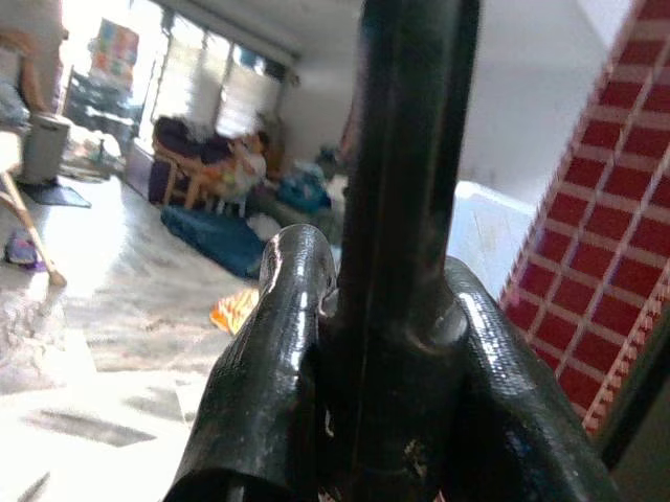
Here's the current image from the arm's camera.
estimated 3D distance, pixel 50,354 to pixel 562,261 (inches)	62
pixel 52,358 camera range (inches)	55
range to pixel 489,301 (inches)	3
less depth (pixel 16,375 vs pixel 562,261)	pixel 562,261
pixel 50,354 depth value (inches)	56
pixel 626,286 distance from lens (inches)	19
pixel 489,301 / pixel 52,358 distance (inches)	67
